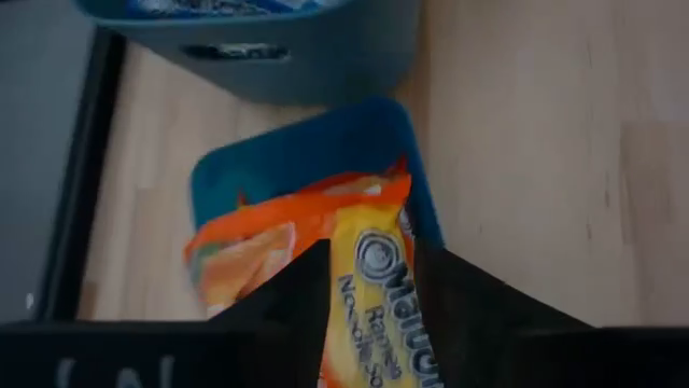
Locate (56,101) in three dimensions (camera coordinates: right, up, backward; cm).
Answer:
(-26.0, 8.6, -30.9)

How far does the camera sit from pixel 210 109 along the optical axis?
275mm

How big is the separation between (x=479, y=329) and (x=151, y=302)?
0.836 ft

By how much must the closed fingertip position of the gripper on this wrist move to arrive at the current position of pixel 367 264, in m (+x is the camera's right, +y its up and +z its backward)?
(-0.002, -0.009, -0.036)

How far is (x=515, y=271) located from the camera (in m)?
0.199

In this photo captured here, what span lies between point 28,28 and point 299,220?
0.382 meters

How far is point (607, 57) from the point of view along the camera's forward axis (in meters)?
0.209

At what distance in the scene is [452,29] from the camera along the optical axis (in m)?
0.238

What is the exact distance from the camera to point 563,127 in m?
0.208

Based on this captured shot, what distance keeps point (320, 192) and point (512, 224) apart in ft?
0.392

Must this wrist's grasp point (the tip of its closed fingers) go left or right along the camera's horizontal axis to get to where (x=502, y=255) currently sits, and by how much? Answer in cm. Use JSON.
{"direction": "right", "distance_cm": 8.0}

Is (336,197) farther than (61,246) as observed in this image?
No

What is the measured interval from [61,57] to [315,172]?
0.300m

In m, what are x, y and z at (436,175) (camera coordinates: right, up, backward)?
(0.057, 0.014, -0.221)

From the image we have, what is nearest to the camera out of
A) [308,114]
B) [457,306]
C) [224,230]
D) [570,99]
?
[457,306]

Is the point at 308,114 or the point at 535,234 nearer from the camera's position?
the point at 535,234

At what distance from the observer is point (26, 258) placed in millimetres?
283

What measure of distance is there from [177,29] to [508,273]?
208mm

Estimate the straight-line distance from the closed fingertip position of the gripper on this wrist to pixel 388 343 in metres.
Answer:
0.053

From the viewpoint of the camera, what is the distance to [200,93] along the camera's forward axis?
0.920 ft

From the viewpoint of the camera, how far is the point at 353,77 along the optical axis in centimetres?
18.9

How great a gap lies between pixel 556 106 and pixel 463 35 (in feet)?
0.252

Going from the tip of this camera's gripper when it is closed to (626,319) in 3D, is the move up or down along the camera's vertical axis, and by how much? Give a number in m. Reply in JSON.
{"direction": "down", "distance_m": 0.045}

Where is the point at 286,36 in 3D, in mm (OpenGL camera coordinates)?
(-25, 67, -143)

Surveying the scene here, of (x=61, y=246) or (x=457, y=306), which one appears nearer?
(x=457, y=306)

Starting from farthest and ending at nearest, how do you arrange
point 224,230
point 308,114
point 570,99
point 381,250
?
point 308,114, point 570,99, point 224,230, point 381,250

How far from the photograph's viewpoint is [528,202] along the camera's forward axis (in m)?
0.205
